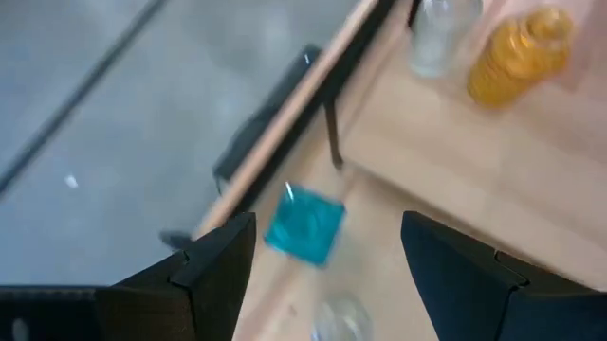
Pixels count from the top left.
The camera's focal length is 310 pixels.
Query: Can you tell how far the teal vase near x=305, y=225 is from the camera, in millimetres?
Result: 309 millimetres
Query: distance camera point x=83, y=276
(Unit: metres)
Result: 1.291 metres
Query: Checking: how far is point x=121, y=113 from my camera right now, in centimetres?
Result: 145.9 centimetres
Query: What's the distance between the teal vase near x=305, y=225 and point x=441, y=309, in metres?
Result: 0.230 metres
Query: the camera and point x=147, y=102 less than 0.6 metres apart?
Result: no
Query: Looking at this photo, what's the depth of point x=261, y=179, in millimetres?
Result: 404 millimetres
